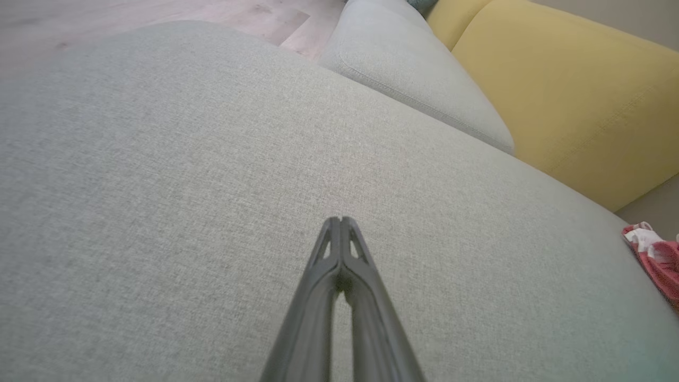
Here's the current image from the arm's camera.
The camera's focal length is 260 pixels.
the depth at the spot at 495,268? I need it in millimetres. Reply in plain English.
The spot at 495,268 is at a depth of 226 mm.
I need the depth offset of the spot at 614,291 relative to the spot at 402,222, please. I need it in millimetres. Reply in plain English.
Relative to the camera, the spot at 614,291 is deeper than the spot at 402,222 by 61 mm.
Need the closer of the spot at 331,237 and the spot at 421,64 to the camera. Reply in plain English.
In this photo, of the spot at 331,237 and the spot at 421,64, the one closer to the camera is the spot at 331,237.
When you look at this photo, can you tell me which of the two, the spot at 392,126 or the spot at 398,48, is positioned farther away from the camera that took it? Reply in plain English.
Of the spot at 392,126 and the spot at 398,48, the camera is farther from the spot at 398,48.
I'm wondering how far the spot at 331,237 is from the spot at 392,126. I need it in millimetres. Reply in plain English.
The spot at 392,126 and the spot at 331,237 are 269 mm apart.
